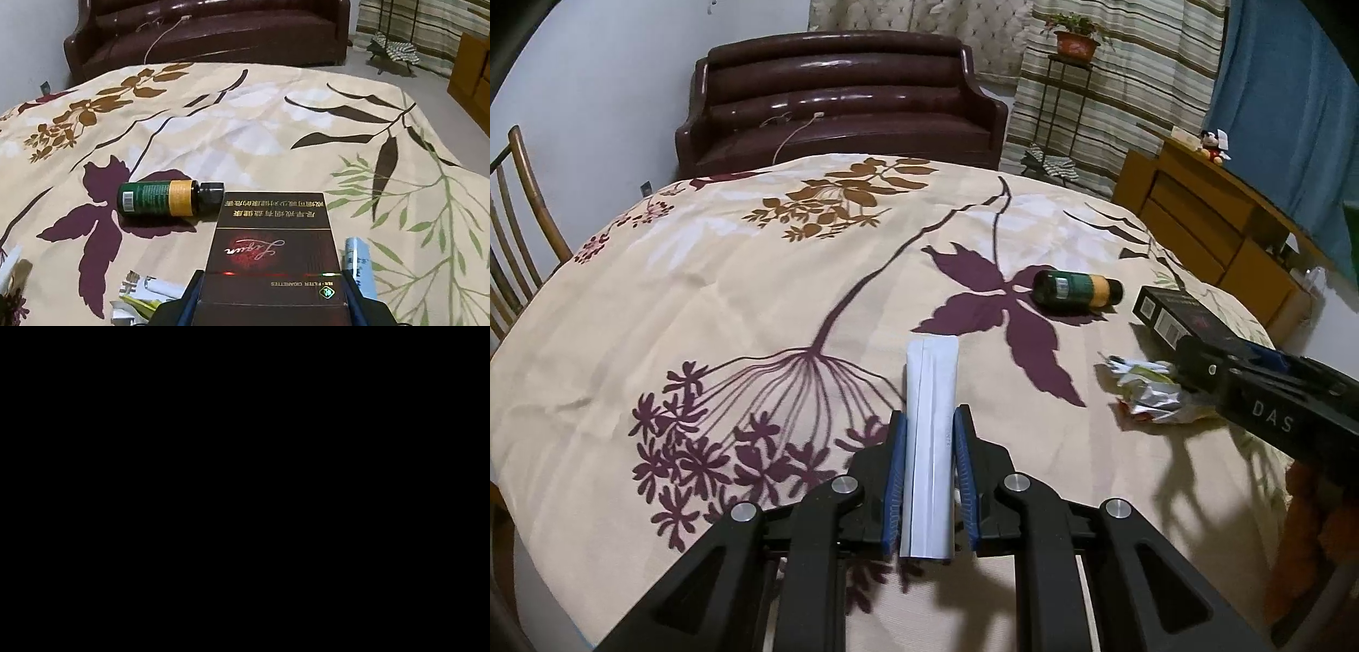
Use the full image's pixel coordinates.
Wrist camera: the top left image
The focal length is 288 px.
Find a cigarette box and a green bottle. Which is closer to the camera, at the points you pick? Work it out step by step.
Cigarette box: at (271, 278), depth ≈ 10.4 cm
Green bottle: at (166, 198), depth ≈ 16.5 cm
Depths: 10.4 < 16.5
Answer: cigarette box
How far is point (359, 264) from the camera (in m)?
0.138
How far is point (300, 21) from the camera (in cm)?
160.4
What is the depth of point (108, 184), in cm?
20.0
